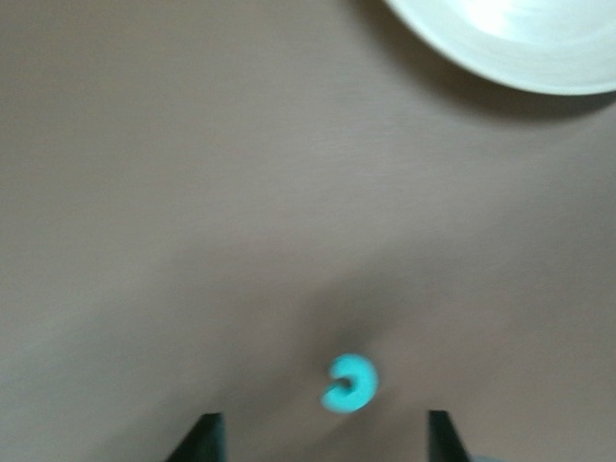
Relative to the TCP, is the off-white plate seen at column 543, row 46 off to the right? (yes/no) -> yes
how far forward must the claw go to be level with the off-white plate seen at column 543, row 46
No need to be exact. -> 2 inches ahead.
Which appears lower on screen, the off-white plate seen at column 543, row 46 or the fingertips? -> The fingertips are lower in the camera image.
